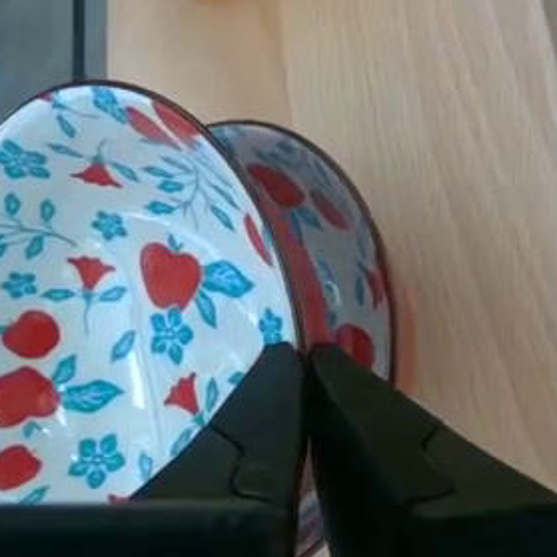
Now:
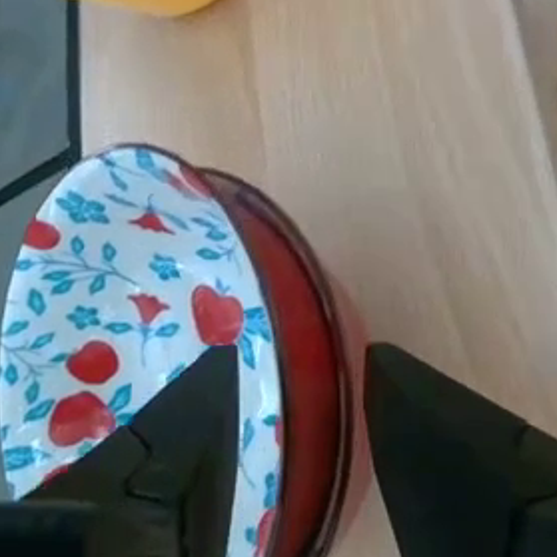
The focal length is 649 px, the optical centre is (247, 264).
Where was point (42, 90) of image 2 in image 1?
[47, 81]
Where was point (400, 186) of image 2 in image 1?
[424, 154]
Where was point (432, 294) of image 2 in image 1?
[454, 256]
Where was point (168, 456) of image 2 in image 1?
on the gripper
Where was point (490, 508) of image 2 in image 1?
on the gripper
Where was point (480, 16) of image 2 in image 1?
out of view
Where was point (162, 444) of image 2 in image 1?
on the gripper
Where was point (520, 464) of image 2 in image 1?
on the gripper
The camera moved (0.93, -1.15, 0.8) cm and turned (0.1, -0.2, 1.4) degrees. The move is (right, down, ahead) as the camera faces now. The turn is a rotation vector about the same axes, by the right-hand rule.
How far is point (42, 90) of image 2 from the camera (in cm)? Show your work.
Match in image 1: (47, 81)
Lens distortion: small
Without the rotation = (47, 81) rotated by (-0.1, 0.2, -1.4) degrees = (45, 87)
Parallax in x = 45 - 42 = 3 px, too small to triangulate
Depth by eye ≈ 228.4 cm
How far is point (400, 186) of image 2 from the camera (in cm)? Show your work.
Match in image 1: (424, 154)
Lens distortion: small
Without the rotation = (424, 154) rotated by (-0.1, 0.2, -1.4) degrees = (424, 151)
Parallax in y = 151 - 186 = -35 px
Pixels from centre = 151 - 264 = -113 px
Depth = (focal length * move down - pixels from centre * move ahead) / parallax = (649 * (-1.15) - (-113) * 0.8) / (-35) = (-746.35 - (-90.4)) / (-35) = -655.95 / (-35) = 18.7 cm
